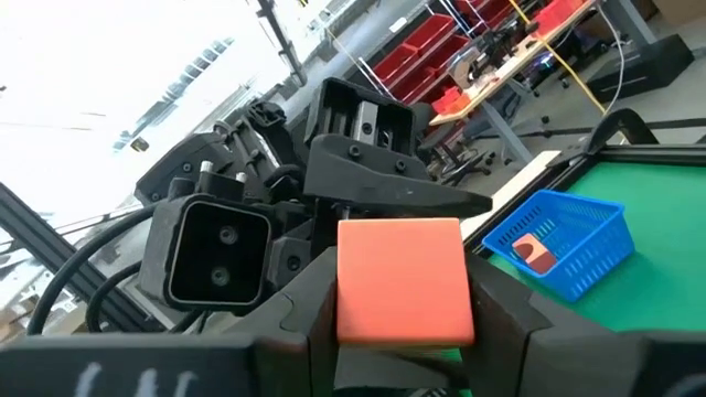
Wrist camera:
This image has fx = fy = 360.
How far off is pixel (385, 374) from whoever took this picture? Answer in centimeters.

11.4 cm

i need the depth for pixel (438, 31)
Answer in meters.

2.898 m

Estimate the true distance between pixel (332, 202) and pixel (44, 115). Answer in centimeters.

332.5 cm

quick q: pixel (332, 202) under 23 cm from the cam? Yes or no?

yes

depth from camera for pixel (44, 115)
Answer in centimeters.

254.4 cm

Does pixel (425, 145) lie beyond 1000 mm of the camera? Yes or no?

yes

